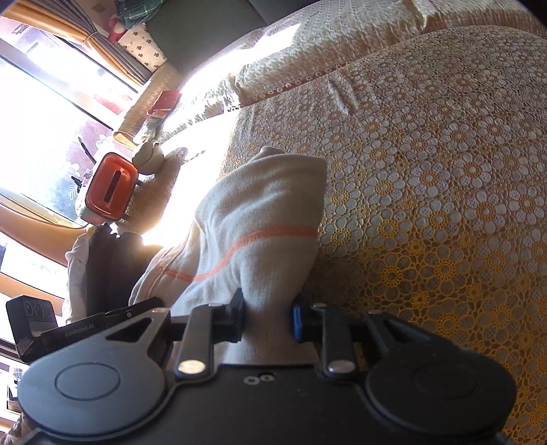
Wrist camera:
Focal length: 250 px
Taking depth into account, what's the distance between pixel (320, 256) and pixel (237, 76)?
About 30.3in.

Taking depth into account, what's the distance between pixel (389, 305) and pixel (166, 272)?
About 8.4in.

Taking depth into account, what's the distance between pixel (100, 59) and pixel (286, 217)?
About 69.2in.

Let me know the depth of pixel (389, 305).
About 7.6in.

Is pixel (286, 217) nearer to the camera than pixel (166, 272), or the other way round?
Pixel (286, 217).

